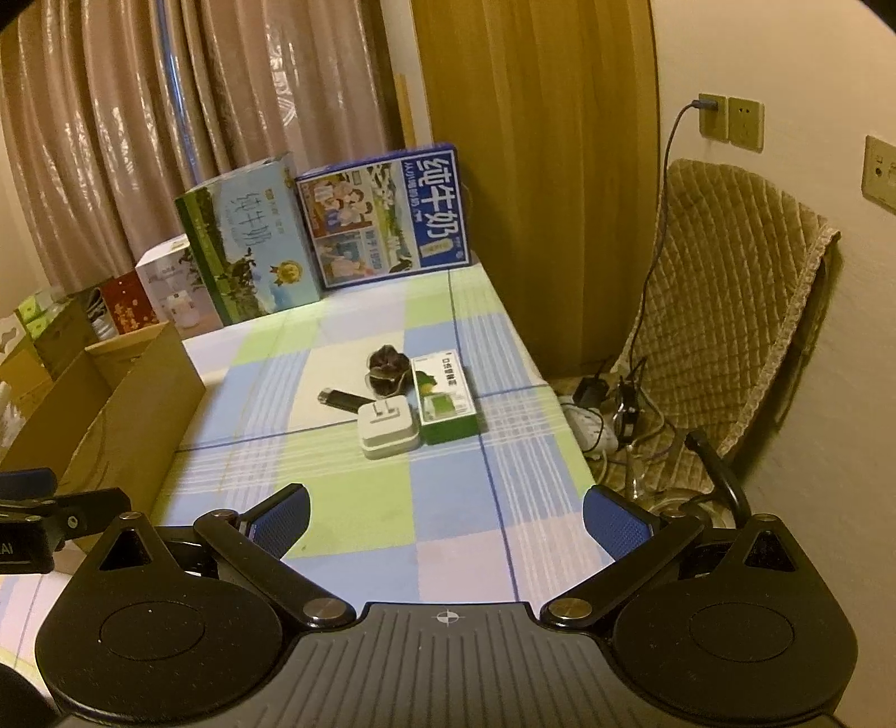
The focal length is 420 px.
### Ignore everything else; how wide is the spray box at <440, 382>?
5.5 cm

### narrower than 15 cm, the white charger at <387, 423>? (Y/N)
Y

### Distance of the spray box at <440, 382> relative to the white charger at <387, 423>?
7.5 cm

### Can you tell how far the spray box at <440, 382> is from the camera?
45.9 cm

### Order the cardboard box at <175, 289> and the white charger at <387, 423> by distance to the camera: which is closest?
the white charger

